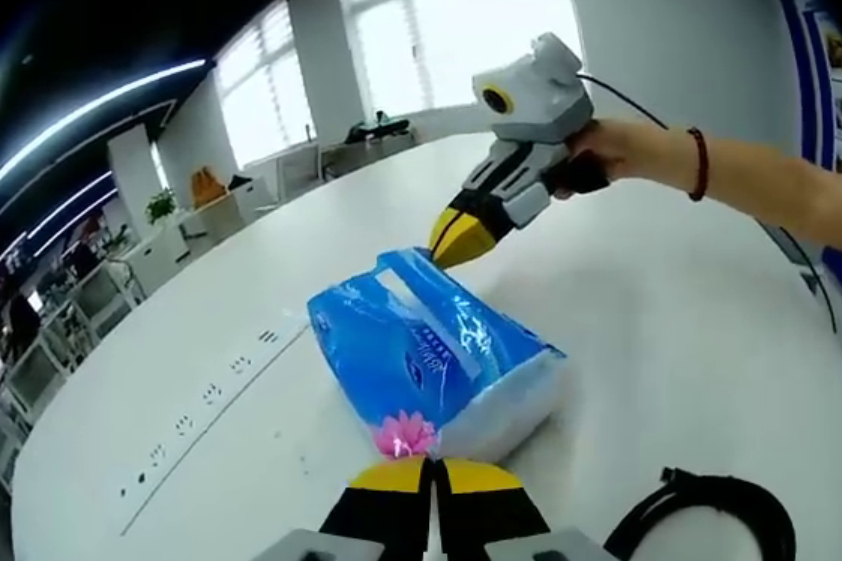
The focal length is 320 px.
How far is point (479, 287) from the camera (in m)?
0.295
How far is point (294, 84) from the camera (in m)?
2.545
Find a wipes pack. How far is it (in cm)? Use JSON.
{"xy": [445, 378], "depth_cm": 13.0}
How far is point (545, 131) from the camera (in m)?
0.193
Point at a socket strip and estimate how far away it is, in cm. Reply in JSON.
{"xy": [231, 378], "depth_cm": 23.9}
